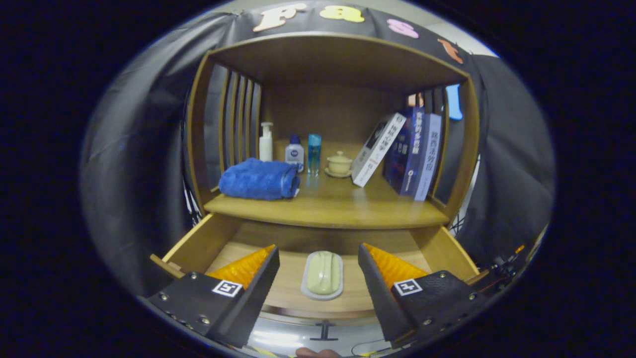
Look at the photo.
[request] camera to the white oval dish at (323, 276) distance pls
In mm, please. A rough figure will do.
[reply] 233 mm
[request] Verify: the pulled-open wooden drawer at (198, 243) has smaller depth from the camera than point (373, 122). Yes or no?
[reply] Yes
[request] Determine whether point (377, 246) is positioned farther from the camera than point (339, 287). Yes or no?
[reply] Yes
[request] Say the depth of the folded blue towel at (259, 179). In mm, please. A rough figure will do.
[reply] 310 mm
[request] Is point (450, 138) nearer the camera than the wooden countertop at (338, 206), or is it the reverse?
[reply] The wooden countertop at (338, 206)
